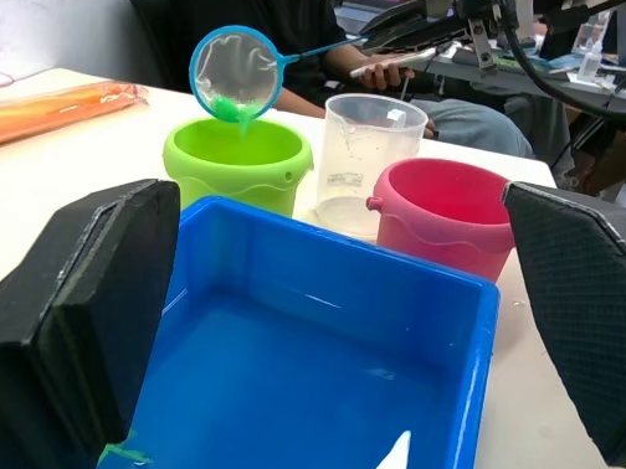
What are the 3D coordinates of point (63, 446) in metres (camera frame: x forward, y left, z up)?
(0.066, 0.033, -0.028)

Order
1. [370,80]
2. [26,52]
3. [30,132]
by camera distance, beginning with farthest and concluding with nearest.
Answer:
1. [370,80]
2. [26,52]
3. [30,132]

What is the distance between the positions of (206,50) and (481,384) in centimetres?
30.8

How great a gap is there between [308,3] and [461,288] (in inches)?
37.46

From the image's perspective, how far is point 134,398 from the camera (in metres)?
0.075

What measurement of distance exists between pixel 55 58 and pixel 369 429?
0.835 meters

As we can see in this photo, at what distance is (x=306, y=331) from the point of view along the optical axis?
333 millimetres

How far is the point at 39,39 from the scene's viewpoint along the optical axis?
0.791 meters

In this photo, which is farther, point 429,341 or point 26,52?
point 26,52

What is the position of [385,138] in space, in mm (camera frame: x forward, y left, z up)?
(408, -61, 81)

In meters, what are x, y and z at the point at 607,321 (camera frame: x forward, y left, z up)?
(0.067, -0.041, -0.012)

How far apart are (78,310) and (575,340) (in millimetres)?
70

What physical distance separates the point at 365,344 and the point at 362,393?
0.039 m

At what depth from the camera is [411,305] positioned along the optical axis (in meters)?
0.299

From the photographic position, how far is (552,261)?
0.081m

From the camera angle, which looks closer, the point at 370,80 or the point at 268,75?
the point at 268,75

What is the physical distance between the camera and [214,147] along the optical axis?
0.413 metres

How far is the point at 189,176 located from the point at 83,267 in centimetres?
28.6

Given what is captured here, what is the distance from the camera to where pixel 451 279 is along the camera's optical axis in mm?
281

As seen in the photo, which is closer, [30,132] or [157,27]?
[30,132]

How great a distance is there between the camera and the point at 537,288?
0.087 metres

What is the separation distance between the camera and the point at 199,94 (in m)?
0.385

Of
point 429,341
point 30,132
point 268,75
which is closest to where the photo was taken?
point 429,341
